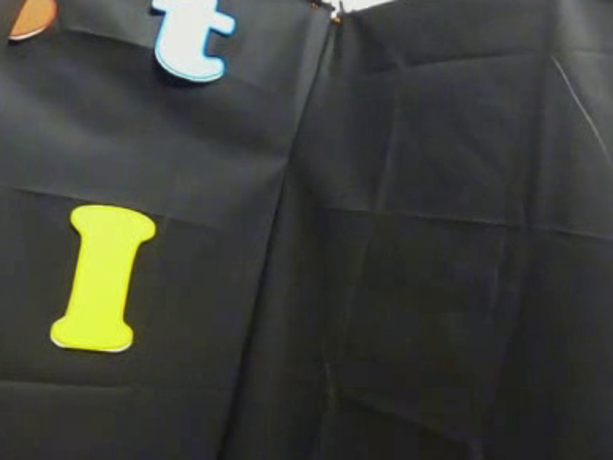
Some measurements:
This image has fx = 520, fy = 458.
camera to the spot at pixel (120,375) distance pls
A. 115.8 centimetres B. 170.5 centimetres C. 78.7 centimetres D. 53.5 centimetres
C
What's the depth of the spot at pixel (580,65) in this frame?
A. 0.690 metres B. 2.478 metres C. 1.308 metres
A
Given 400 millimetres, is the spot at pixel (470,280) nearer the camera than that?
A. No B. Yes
A
